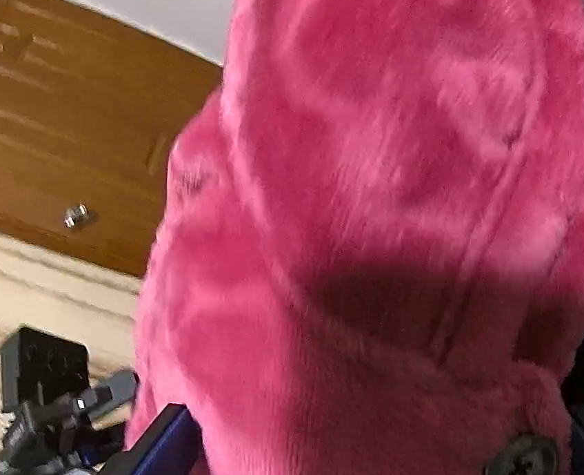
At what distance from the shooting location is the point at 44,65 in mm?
1323

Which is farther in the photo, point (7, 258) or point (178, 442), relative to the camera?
point (7, 258)

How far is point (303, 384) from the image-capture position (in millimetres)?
83

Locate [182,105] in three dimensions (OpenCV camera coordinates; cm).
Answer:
(-45.1, -52.6, 164.0)

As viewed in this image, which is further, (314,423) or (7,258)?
(7,258)

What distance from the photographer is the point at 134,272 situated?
1378mm

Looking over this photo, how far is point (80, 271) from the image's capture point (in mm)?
1178

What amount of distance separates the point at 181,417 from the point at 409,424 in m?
0.056

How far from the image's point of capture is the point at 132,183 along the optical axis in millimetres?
1460

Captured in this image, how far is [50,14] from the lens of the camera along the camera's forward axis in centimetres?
134.1

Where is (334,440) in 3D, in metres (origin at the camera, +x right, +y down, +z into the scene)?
(0.008, 0.041, 0.080)

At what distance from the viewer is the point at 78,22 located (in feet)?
4.611

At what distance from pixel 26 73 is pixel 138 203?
0.683 m

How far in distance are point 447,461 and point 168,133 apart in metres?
1.660

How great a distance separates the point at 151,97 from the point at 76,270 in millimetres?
750

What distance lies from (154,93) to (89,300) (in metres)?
0.860

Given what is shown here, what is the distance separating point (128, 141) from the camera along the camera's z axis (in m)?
1.482

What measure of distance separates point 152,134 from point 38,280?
0.712 m

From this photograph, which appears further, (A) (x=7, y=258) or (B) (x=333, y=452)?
(A) (x=7, y=258)

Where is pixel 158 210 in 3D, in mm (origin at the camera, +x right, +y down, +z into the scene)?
(-482, -101, 1494)

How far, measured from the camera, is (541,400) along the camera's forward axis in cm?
8.0
